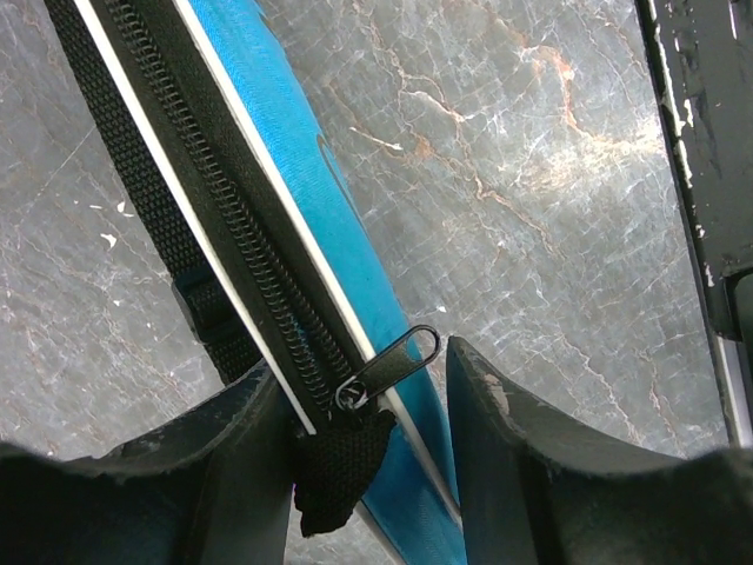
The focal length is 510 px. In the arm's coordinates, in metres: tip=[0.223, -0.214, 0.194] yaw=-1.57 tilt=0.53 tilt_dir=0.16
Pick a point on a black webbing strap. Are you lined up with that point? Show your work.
Black webbing strap: pixel (188, 256)
Going straight down, the gripper lands at: (375, 347)
Offset right in the picture: about -0.048 m
Offset up in the picture: about 0.031 m
Picture right, in the arm's axes = (cos(yaw), sin(yaw)) = (cos(-1.57), sin(-1.57)) = (0.001, -1.000)
Picture up, in the arm's axes = (-sin(yaw), cos(yaw)) = (1.000, 0.001)
Move = offset right * picture right + offset up * picture up = -0.048 * (0.001, -1.000) + 0.031 * (1.000, 0.001) = (0.031, 0.048) m
Goal = tip + move = (0.223, -0.214) + (0.031, 0.048) = (0.254, -0.166) m
Length of the move = sqrt(0.031^2 + 0.048^2) = 0.057 m
Lined up (within 0.02 m)? 0.057 >= 0.02, so no
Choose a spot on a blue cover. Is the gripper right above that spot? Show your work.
Blue cover: pixel (404, 500)
Going straight down, the gripper lands at: (375, 347)
Offset right in the picture: about 0.010 m
Offset up in the picture: about -0.024 m
Picture right, in the arm's axes = (cos(yaw), sin(yaw)) = (cos(-1.57), sin(-1.57)) = (0.001, -1.000)
Picture up, in the arm's axes = (-sin(yaw), cos(yaw)) = (1.000, 0.001)
Move = offset right * picture right + offset up * picture up = 0.010 * (0.001, -1.000) + (-0.024) * (1.000, 0.001) = (-0.024, -0.010) m
Goal = tip + move = (0.223, -0.214) + (-0.024, -0.010) = (0.199, -0.224) m
Length of the move = sqrt((-0.024)^2 + (-0.010)^2) = 0.026 m
Lined up (within 0.02 m)? 0.026 >= 0.02, so no
